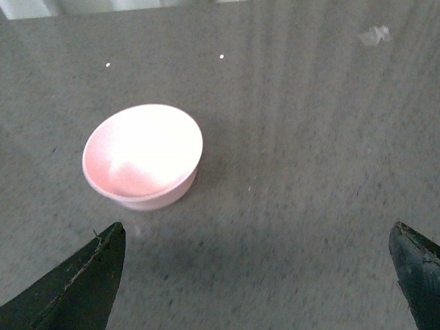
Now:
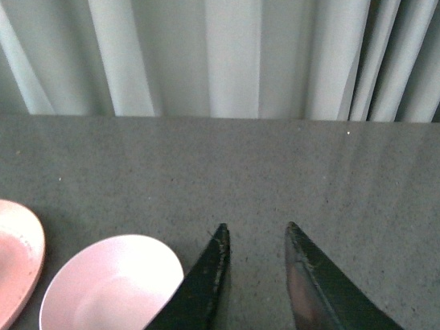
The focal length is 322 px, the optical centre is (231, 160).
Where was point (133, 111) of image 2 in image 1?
[25, 13]
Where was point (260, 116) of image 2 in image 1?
[162, 4]
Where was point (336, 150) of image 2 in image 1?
[236, 30]
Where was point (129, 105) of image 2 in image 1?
[18, 5]
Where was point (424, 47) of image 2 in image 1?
out of view
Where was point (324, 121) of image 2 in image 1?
[227, 2]
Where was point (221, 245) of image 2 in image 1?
on the gripper
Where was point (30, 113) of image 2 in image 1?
out of view
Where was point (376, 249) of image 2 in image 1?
[259, 112]
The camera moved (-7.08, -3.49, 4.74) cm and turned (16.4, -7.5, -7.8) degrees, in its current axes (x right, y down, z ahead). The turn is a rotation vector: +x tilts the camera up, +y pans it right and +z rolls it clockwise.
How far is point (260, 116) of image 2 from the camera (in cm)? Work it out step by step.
Match in image 1: (162, 4)
Lens distortion: small
Corrected for the turn = (162, 4) rotated by (-16.4, 7.5, 7.8) degrees = (223, 103)
Shift in x = 223 - 260 = -37 px
Pixels from centre = 223 - 231 = -8 px
Depth = (focal length * move right - pixels from centre * move ahead) / shift = (322 * (-7.08) - (-8) * 4.74) / (-37) = (-2279.76 - (-37.92)) / (-37) = -2241.84 / (-37) = 60.6 cm
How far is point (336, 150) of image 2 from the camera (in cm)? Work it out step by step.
Match in image 1: (236, 30)
Lens distortion: small
Corrected for the turn = (236, 30) rotated by (-16.4, 7.5, 7.8) degrees = (287, 132)
Shift in x = 287 - 336 = -49 px
Pixels from centre = 287 - 231 = 56 px
Depth = (focal length * move right - pixels from centre * move ahead) / shift = (322 * (-7.08) - 56 * 4.74) / (-49) = (-2279.76 - 265.44) / (-49) = -2545.2 / (-49) = 51.9 cm
